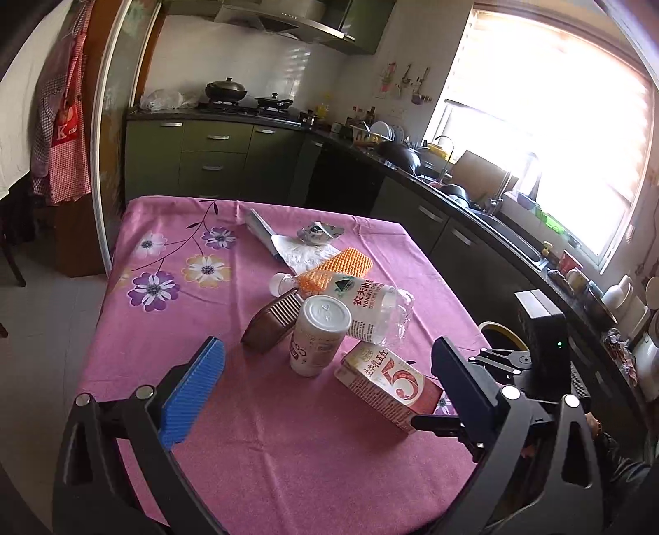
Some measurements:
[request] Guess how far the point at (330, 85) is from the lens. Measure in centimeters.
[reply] 191.7 centimeters
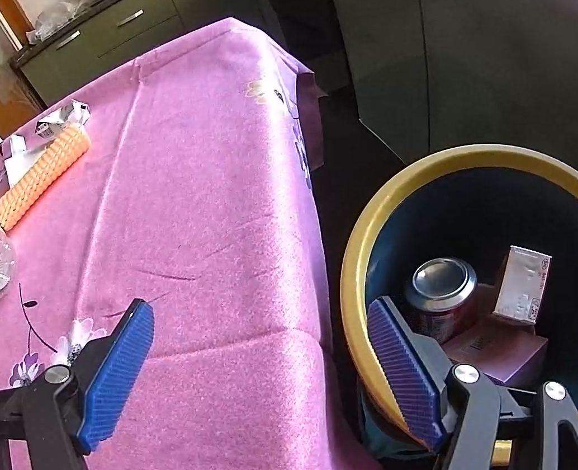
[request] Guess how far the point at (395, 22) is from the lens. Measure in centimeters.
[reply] 64.6 centimeters
